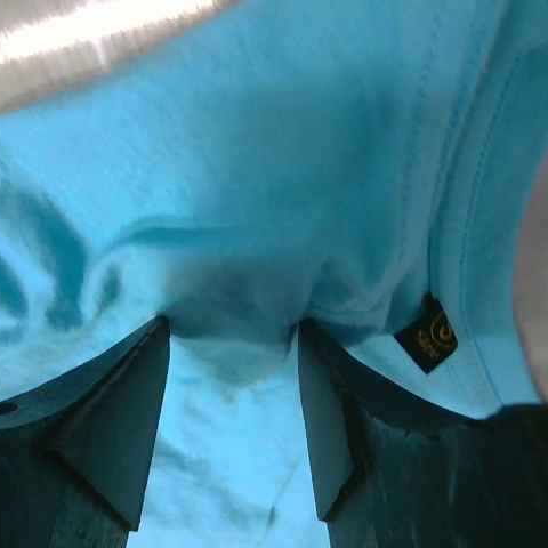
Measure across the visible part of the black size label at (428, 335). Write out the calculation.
Actual size ≈ 1.5 cm
Edge pixels: (409, 353), (446, 320)
Size in the image = √((446 - 409)² + (353 - 320)²) = 50 px
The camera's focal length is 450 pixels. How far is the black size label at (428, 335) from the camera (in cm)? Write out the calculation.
Distance from the camera = focal length · actual size / size in the image = 450 · 1.5 / 50 = 13.5 cm
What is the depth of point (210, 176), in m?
0.118
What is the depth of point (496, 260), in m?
0.123
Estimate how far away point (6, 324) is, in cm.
14.9
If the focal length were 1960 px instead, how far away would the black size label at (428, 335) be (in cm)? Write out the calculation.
Distance from the camera = focal length · actual size / size in the image = 1960 · 1.5 / 50 = 58.8 cm
